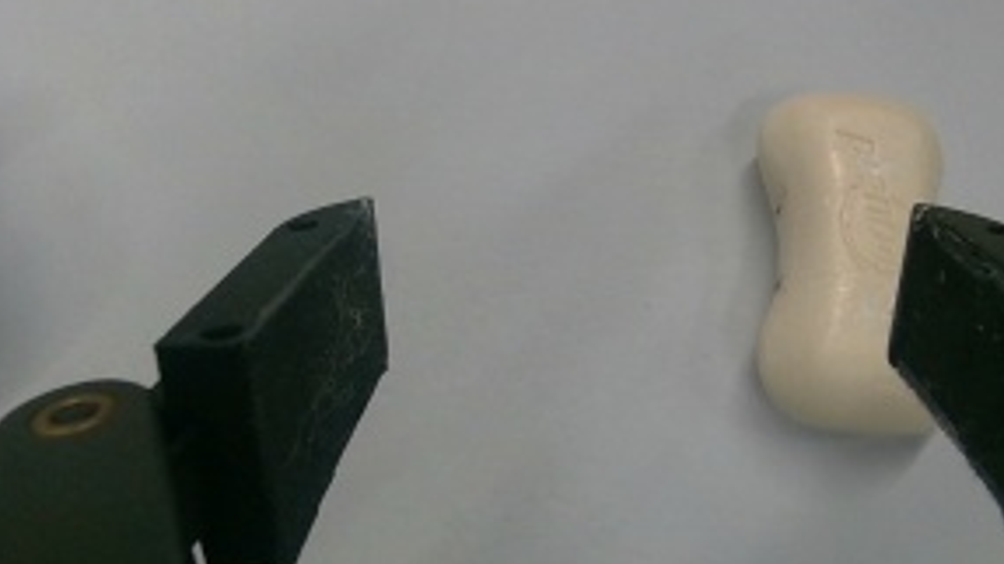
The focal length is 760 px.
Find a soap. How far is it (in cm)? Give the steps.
Position in the image: (844, 257)
Edge pixels: (848, 96), (848, 432)
Span in the image = 432 - 96 = 336 px
Physical span ≈ 8.8 cm
Depth = focal length × physical span / span in the image = 760 × 8.8 / 336 = 19.9 cm
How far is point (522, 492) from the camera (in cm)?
18.8
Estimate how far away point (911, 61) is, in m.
0.245
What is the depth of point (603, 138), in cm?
22.5
